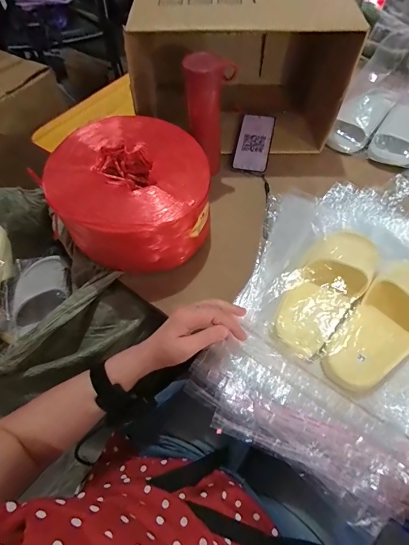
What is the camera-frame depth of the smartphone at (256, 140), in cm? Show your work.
Opposite edges: (259, 116), (248, 172)
True size across the line of sight ~ 13.1 cm
Apparent size = sqrt((259 - 248)**2 + (172 - 116)**2) = 57 px
Focal length ~ 320 px
Distance from the camera = focal length * true size / apparent size = 320 * 13.1 / 57 = 73.5 cm
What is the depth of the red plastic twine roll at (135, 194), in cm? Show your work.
Opposite edges: (40, 184), (210, 183)
True size across the line of sight ~ 31.5 cm
Apparent size = sqrt((210 - 40)**2 + (184 - 183)**2) = 170 px
Distance from the camera = focal length * true size / apparent size = 320 * 31.5 / 170 = 59.3 cm
